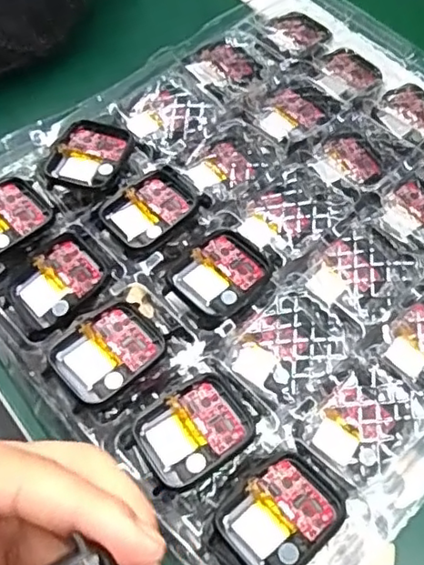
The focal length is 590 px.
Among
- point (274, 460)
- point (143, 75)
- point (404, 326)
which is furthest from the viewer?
point (143, 75)

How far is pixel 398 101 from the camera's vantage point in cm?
34.0

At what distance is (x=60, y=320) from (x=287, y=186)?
0.130m

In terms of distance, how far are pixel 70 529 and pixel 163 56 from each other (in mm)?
265

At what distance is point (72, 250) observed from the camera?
29.5 cm

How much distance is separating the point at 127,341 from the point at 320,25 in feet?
0.819

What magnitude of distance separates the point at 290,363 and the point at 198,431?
5.2 cm

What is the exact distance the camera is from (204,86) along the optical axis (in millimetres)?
350

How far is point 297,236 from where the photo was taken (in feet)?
0.974

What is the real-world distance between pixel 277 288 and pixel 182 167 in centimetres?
9.2

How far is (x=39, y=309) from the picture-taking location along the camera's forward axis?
28.7cm

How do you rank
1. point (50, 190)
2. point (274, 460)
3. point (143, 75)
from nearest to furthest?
point (274, 460)
point (50, 190)
point (143, 75)

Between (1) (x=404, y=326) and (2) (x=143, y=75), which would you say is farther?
(2) (x=143, y=75)

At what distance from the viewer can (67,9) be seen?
0.409 meters

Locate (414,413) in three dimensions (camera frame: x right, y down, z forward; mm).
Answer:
(89, 57, 256)

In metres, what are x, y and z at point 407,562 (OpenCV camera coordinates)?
(0.089, 0.127, 0.272)

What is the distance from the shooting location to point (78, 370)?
0.265 m

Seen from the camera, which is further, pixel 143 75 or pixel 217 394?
pixel 143 75

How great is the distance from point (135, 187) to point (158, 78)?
0.268ft

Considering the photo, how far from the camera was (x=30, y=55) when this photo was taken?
0.414 meters

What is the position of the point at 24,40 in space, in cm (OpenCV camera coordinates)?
(-12.5, -16.4, 40.4)

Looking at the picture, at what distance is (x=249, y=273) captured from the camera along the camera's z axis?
28.3 centimetres
